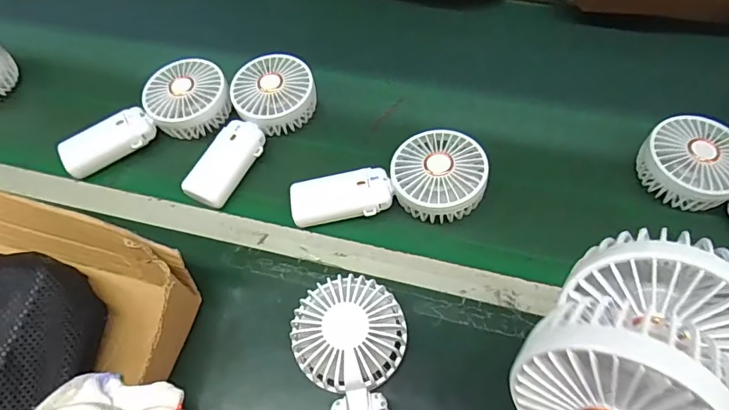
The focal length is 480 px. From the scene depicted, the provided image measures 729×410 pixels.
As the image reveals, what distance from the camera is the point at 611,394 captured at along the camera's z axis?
0.616 ft

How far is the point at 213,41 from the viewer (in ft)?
2.711

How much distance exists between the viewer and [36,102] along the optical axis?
608 millimetres

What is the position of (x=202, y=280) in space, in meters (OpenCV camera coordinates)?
(-0.143, 0.067, 0.421)

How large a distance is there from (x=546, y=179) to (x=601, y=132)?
4.01 inches

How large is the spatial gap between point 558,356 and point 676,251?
0.236 ft

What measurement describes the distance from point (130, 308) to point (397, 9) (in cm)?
55.2

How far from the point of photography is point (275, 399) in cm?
36.6

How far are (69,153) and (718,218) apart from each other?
63.0 cm

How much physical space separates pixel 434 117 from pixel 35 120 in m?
0.498

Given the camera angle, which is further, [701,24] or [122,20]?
[122,20]

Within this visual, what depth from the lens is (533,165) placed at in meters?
0.476

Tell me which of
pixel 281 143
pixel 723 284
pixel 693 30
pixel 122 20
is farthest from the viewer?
pixel 122 20

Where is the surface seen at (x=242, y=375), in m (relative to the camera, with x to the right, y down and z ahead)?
(-0.097, 0.137, 0.379)

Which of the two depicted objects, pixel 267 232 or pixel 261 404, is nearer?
pixel 261 404

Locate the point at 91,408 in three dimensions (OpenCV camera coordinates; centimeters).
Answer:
(-13.4, 10.0, 23.3)

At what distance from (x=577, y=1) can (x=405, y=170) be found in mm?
340

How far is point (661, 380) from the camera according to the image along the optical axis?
0.561 feet

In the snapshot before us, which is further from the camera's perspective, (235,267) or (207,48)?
(207,48)

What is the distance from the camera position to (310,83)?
19.95 inches

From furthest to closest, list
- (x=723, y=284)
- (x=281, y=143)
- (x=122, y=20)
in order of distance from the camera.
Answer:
(x=122, y=20)
(x=281, y=143)
(x=723, y=284)

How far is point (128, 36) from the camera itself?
79.3 centimetres

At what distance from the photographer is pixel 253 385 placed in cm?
37.4
